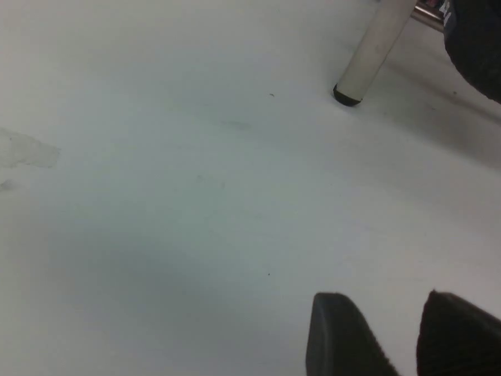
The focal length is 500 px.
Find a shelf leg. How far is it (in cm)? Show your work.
Pixel: (369, 53)
Edge pixels: (360, 41), (387, 56)
Size in the image = √((387 - 360)² + (56 - 41)²) = 31 px
Actual size ≈ 2.2 cm
Distance = focal length · actual size / size in the image = 500 · 2.2 / 31 = 35.5 cm
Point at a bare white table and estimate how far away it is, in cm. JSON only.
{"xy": [112, 252], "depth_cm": 24.6}
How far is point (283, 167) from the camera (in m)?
0.323
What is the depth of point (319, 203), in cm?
31.0
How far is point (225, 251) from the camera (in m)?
0.265
